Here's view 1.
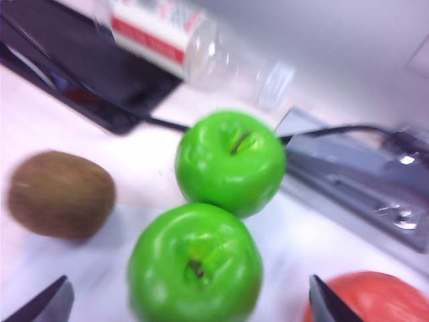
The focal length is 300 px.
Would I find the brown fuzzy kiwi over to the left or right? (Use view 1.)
left
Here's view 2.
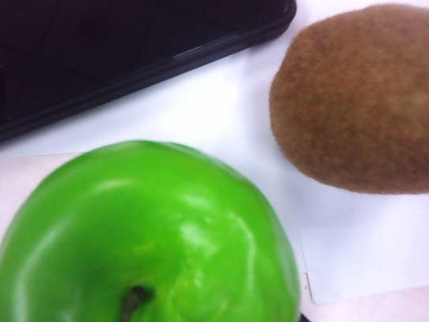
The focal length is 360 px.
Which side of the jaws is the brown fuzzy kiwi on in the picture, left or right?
right
